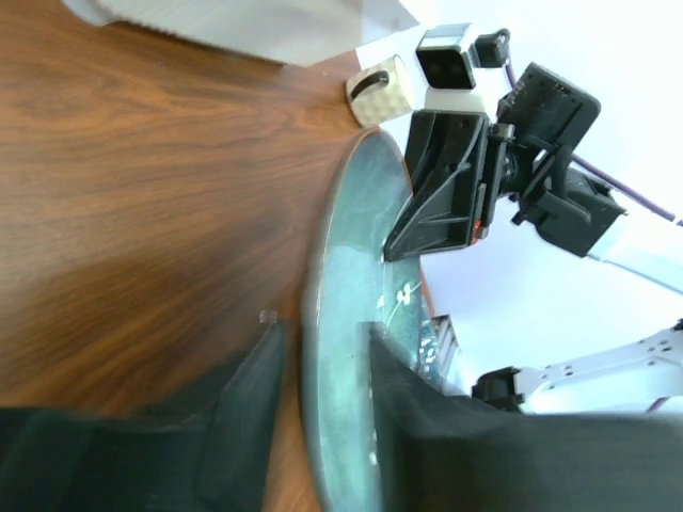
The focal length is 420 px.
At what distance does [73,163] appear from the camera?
0.226 metres

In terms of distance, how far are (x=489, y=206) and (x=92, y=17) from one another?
0.296 m

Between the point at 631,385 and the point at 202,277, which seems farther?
the point at 631,385

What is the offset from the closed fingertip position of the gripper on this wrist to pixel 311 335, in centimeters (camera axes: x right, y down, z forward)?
(-0.5, 0.1, -0.7)

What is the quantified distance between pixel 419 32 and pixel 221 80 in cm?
52.0

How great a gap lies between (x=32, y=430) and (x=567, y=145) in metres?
0.403

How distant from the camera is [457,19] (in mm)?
719

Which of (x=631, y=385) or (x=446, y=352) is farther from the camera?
(x=446, y=352)

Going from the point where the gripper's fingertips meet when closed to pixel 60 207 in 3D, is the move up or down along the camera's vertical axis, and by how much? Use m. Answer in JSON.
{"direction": "up", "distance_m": 0.051}

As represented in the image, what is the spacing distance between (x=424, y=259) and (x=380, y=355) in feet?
2.500

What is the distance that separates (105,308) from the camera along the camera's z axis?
223mm

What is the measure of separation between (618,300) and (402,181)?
660 mm

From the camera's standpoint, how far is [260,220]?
0.370 meters

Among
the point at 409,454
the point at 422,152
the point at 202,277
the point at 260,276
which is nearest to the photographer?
the point at 409,454

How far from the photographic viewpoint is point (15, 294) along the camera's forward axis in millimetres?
187

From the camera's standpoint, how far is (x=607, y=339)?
0.766m

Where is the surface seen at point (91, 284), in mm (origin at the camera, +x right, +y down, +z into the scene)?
(-137, 13, 219)

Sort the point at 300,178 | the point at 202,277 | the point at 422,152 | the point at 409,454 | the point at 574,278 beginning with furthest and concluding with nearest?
the point at 574,278 > the point at 300,178 > the point at 422,152 > the point at 202,277 > the point at 409,454

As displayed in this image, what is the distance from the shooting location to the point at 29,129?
20.9 centimetres

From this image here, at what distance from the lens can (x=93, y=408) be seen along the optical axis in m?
0.205

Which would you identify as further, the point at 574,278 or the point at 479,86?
the point at 574,278

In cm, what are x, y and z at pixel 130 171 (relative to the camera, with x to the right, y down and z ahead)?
(-13.6, -5.5, 25.8)

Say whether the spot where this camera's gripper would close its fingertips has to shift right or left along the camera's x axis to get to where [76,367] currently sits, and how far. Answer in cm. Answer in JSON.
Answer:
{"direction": "left", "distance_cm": 12.6}

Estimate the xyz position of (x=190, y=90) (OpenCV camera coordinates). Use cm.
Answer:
(-12.5, -13.4, 32.6)

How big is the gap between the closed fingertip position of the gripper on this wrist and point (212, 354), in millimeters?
165

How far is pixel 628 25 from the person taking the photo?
63.4cm

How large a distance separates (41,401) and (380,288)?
19.1 centimetres
